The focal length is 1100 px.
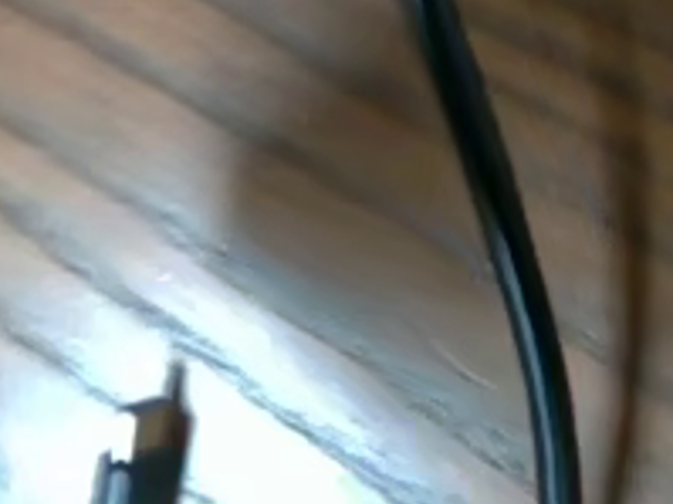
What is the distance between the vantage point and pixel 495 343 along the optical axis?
135mm

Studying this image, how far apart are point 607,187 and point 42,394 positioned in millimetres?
80

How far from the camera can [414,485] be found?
14.0cm

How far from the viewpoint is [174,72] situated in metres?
0.138

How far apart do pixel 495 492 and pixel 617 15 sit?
5.9 centimetres

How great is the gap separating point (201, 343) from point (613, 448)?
5.3 cm

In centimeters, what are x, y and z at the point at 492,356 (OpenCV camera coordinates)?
(1.9, 1.2, 13.5)

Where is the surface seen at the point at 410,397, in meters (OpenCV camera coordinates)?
(0.009, 0.018, 0.139)

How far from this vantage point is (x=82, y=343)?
14.8 cm

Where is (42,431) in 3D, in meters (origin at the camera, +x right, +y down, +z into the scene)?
(-0.041, 0.024, 0.152)

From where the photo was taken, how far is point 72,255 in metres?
0.146

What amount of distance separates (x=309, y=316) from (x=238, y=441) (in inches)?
0.78

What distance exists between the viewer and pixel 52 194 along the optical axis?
14.5cm

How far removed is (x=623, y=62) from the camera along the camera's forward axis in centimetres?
12.5

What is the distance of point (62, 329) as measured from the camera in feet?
0.486

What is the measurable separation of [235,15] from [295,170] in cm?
2.1

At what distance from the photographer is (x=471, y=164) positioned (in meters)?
0.131
